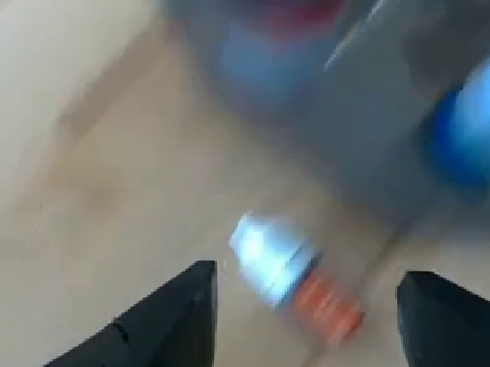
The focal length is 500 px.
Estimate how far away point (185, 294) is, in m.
0.085
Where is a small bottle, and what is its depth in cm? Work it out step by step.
Location: (278, 256)
Edges: (238, 223), (351, 335)
Size in the image = sqrt((351 - 238)^2 + (335 - 223)^2) = 159 px
Physical size ≈ 5.5 cm
Distance from the camera = focal length * physical size / size in the image = 500 * 5.5 / 159 = 17.3 cm
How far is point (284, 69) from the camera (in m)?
0.192
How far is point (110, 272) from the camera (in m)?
0.174
